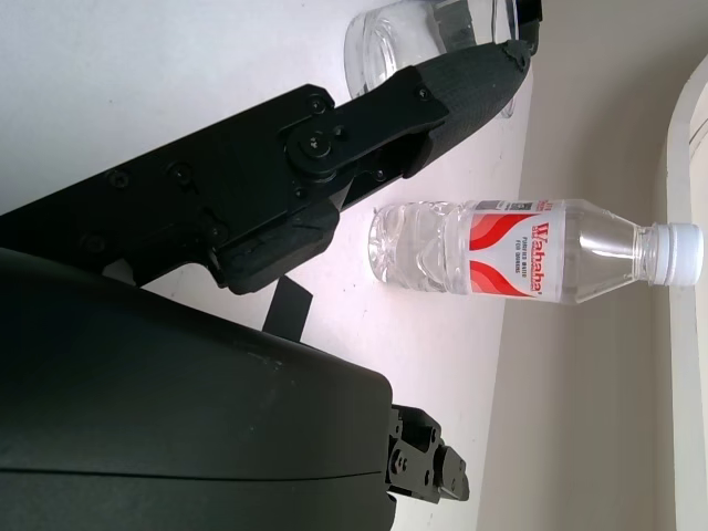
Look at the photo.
**What's the depth to the red-and-white label at <514, 253>? (in inches)**
Approximately 8.8 in

**Determine the physical width of the red-and-white label at <514, 253>. (in inches)**
Approximately 1.8 in

